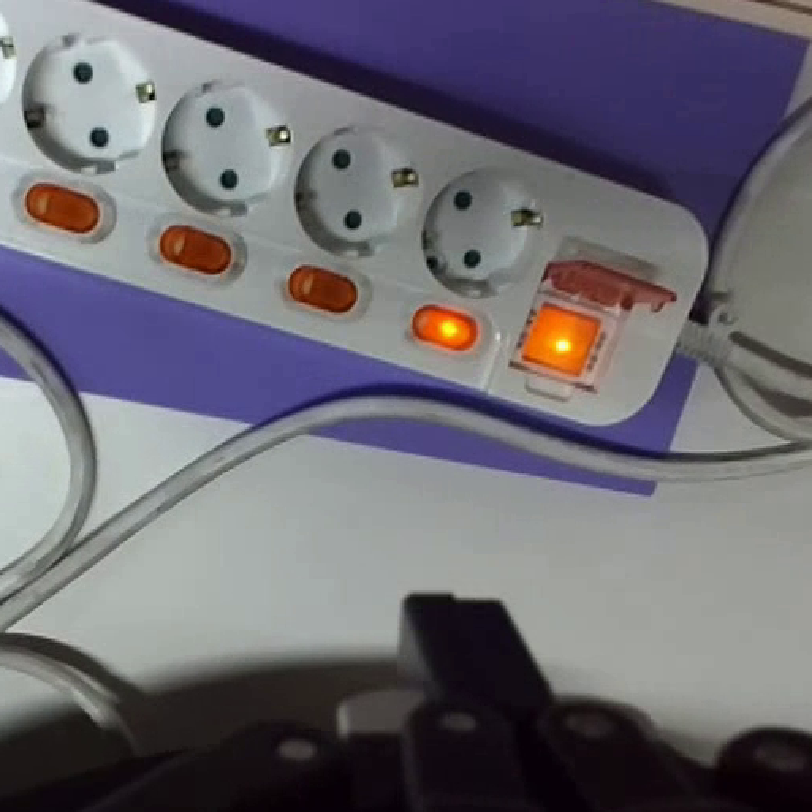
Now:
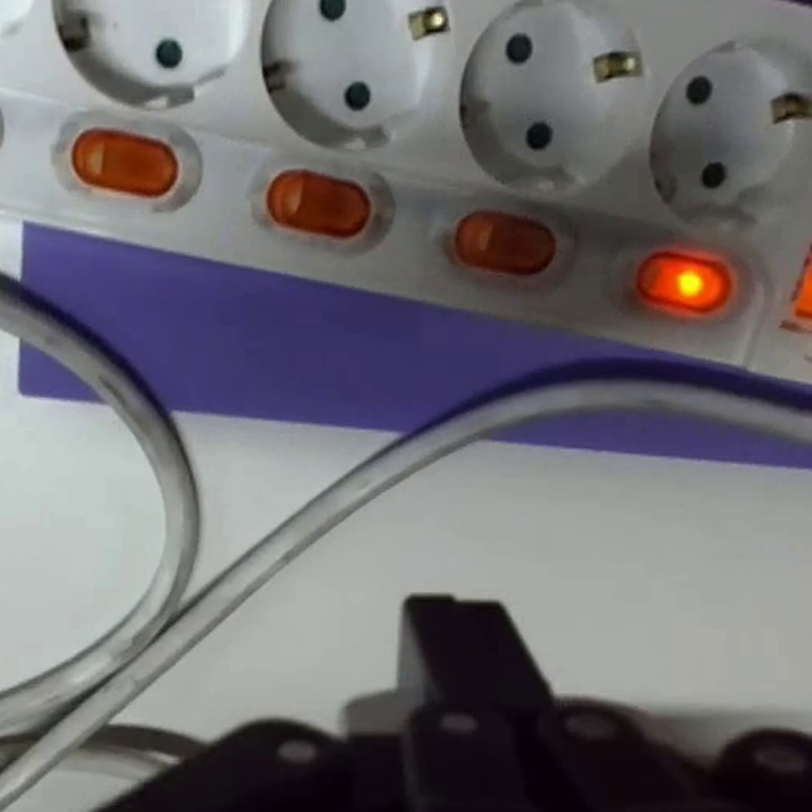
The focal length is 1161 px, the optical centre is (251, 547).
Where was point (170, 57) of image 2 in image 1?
[99, 140]
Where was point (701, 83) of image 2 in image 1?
[464, 195]
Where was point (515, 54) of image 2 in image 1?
[338, 163]
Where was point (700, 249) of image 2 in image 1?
[456, 306]
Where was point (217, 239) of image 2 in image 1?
[123, 267]
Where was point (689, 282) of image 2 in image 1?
[448, 328]
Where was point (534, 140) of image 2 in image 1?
[349, 221]
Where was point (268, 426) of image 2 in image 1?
[152, 410]
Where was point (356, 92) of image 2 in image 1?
[228, 177]
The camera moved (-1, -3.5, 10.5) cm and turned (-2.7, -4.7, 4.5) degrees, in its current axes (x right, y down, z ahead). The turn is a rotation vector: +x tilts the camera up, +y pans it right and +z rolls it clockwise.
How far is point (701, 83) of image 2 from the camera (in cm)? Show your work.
In image 1: (464, 195)
Lens distortion: small
With the camera's turn undone = (464, 195) rotated by (2.7, 4.7, -4.5) degrees = (537, 107)
Disparity in x = 537 - 701 = -164 px
Pixels from centre = 537 - 251 = 286 px
Depth = (focal length × move right - pixels from centre × move ahead) / disparity = (1161 × (-1) - 286 × 10.5) / (-164) = (-1161 - 3003) / (-164) = -4164 / (-164) = 25.4 cm
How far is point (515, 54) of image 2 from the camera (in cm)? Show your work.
In image 1: (338, 163)
Lens distortion: small
With the camera's turn undone = (338, 163) rotated by (2.7, 4.7, -4.5) degrees = (403, 88)
Disparity in x = 403 - 515 = -112 px
Pixels from centre = 403 - 251 = 152 px
Depth = (focal length × move right - pixels from centre × move ahead) / disparity = (1161 × (-1) - 152 × 10.5) / (-112) = (-1161 - 1596) / (-112) = -2757 / (-112) = 24.6 cm
